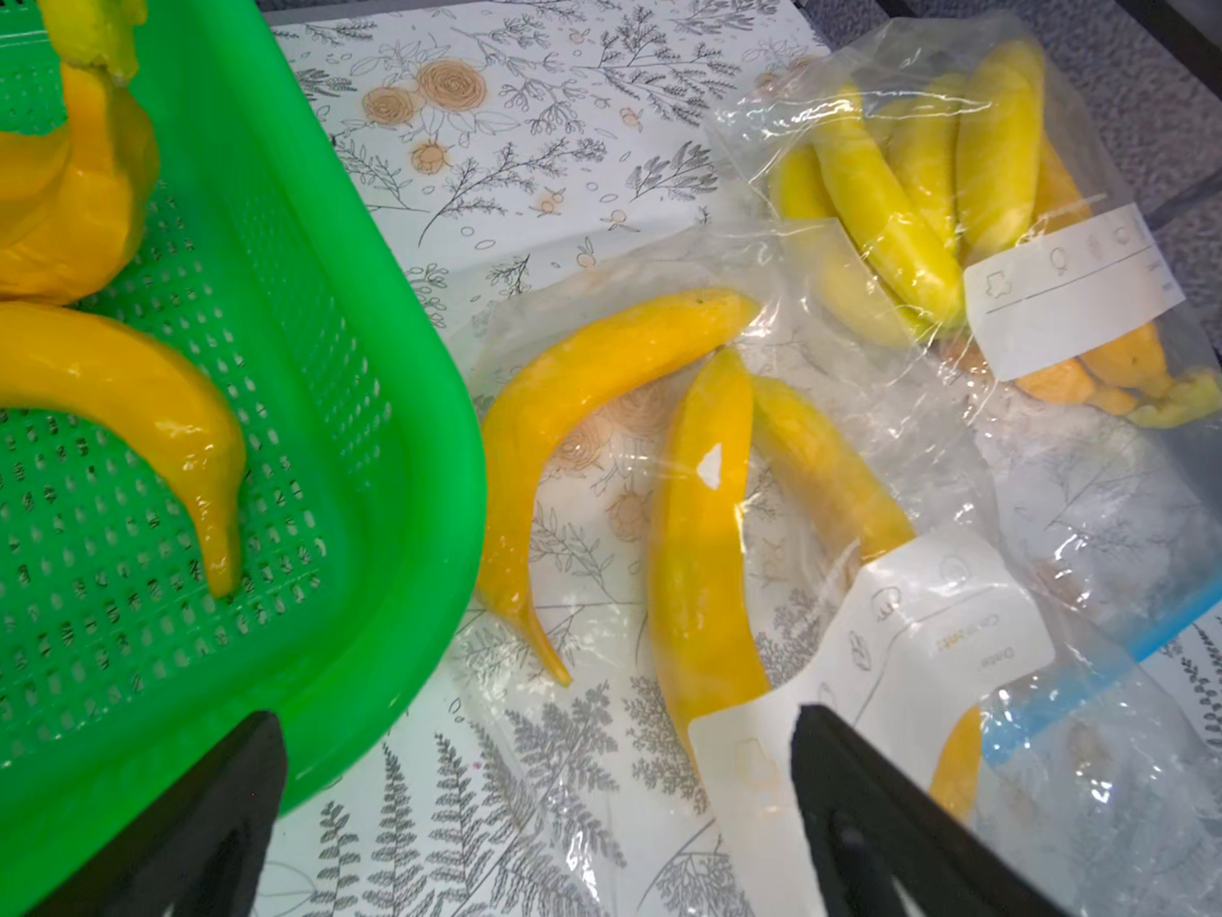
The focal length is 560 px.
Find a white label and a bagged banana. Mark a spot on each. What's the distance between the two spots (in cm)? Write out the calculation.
White label: pixel (1055, 295), depth ≈ 24.5 cm
Bagged banana: pixel (929, 139), depth ≈ 26.7 cm
Gap across the image ≈ 8.5 cm
Depth gap = 26.7 - 24.5 = 2.2 cm
Straight-line distance = √(gap across the image² + depth gap²) = √(8.5² + 2.2²) = 8.8 cm
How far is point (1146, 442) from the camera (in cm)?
31.7
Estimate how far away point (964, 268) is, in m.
0.25
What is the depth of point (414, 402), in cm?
13.7
